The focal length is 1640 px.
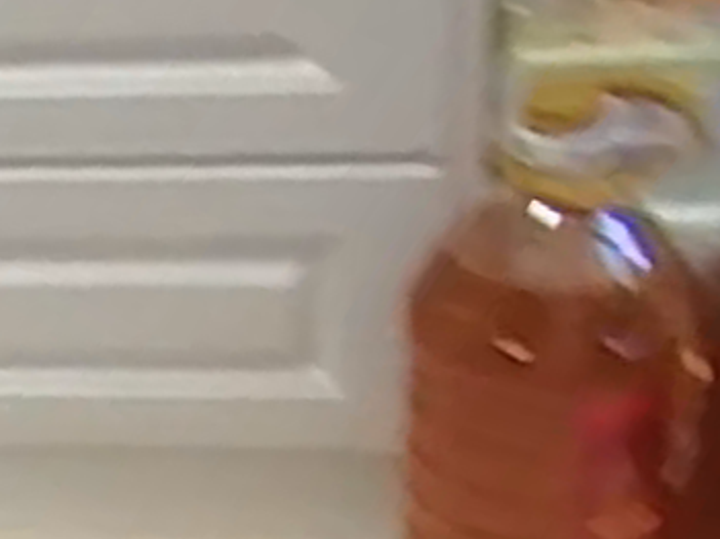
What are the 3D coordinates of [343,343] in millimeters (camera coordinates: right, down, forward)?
(-10, 44, 982)

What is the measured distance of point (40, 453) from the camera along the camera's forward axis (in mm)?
1039

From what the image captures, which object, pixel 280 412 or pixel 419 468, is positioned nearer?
pixel 419 468

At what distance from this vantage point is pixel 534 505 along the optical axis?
2.805 feet

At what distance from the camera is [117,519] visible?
1.063 meters

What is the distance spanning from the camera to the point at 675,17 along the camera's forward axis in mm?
907

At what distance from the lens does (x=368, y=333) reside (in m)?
0.975

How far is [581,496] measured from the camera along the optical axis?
845 millimetres

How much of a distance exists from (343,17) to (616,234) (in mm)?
187

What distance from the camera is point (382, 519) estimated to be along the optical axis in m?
1.026

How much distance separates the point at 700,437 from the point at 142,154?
1.124ft

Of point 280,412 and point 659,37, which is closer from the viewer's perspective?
point 659,37

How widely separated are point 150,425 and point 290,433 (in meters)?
0.090

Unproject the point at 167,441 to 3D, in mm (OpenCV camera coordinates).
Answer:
(-122, 110, 1036)

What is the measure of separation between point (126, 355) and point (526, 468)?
0.918 ft

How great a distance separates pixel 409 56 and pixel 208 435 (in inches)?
10.95

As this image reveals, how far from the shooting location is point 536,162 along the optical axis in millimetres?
828

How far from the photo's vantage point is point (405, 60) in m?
0.909

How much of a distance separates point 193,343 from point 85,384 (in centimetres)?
7.6

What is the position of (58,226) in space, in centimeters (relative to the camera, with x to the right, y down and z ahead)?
(-17.7, -2.6, 95.7)

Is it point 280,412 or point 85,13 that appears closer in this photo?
point 85,13
